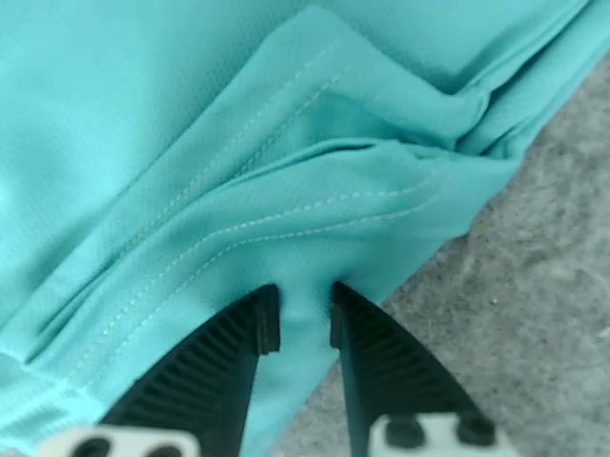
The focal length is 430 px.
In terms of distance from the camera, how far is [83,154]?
0.121 m

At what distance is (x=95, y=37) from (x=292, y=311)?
91 millimetres

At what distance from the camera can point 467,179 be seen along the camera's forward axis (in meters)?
0.110

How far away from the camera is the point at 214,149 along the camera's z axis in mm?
116

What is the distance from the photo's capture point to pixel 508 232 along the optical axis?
0.125 m

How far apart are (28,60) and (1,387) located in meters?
0.104

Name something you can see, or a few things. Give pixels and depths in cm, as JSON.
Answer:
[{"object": "teal shirt", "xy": [286, 189], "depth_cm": 11.5}]

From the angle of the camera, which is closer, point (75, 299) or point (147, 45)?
point (147, 45)

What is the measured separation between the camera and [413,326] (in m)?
0.135

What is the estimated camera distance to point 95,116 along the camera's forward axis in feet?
0.383

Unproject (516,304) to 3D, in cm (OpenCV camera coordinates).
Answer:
(6.5, 2.3, 13.1)

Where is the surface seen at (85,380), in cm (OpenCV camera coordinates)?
(-7.0, 4.8, 13.8)

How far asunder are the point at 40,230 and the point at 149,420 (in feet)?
0.249

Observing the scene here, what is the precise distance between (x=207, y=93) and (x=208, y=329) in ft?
0.200

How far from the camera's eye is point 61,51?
0.112m

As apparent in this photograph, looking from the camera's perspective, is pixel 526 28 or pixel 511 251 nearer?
pixel 526 28

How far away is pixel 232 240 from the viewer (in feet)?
0.406

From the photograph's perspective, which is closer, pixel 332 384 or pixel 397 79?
pixel 397 79
